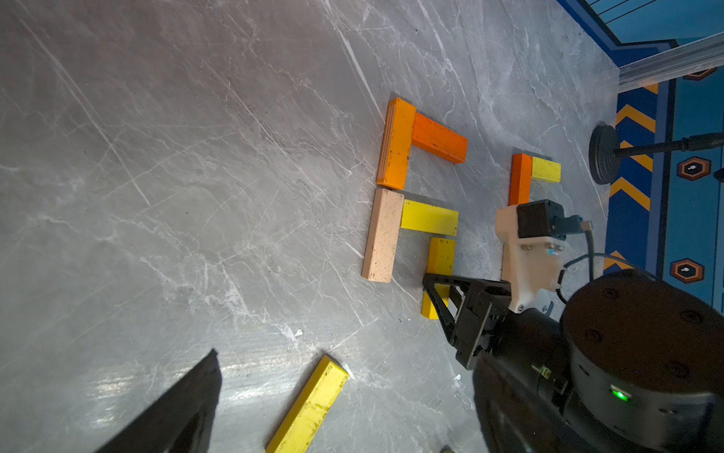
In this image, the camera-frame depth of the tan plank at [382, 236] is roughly twenty-seven centimetres.
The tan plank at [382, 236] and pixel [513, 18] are thirty-nine centimetres apart.
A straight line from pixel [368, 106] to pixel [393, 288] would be nineteen centimetres long.
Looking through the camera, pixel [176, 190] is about nineteen centimetres away.
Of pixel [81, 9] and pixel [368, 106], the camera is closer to pixel [81, 9].
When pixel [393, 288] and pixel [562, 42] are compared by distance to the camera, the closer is pixel [393, 288].
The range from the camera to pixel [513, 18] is forty centimetres.
